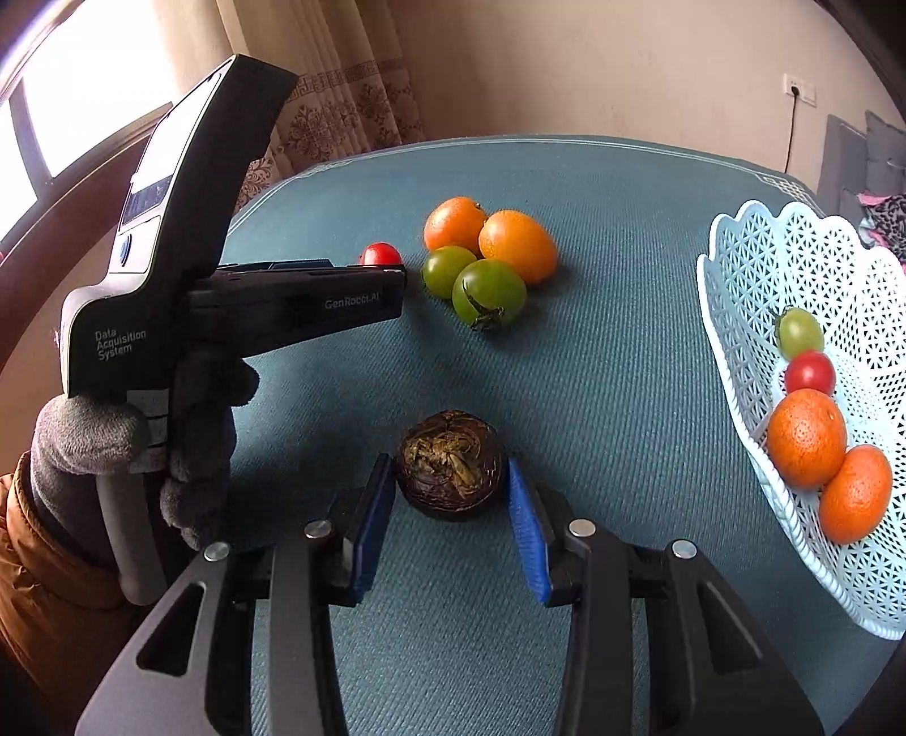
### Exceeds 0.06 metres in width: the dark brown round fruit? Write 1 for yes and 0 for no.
0

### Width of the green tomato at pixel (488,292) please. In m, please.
0.031 metres

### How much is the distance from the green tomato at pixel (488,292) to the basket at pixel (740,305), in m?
0.121 metres

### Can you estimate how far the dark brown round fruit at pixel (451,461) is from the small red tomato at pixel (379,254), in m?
0.137 metres

